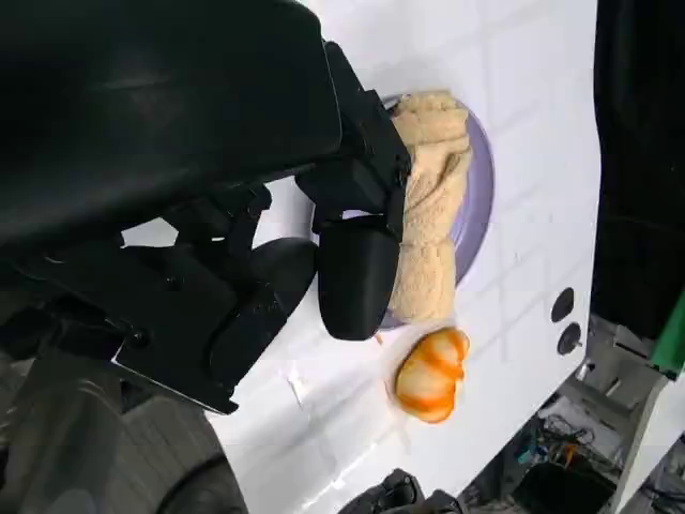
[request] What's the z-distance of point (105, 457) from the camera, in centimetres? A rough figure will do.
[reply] 42
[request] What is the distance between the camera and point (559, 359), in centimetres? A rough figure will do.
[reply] 66
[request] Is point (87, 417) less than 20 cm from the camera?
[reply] No.
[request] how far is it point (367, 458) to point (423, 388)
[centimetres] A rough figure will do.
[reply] 11
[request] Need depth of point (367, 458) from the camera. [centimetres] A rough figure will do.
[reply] 45
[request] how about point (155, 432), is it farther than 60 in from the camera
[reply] No.
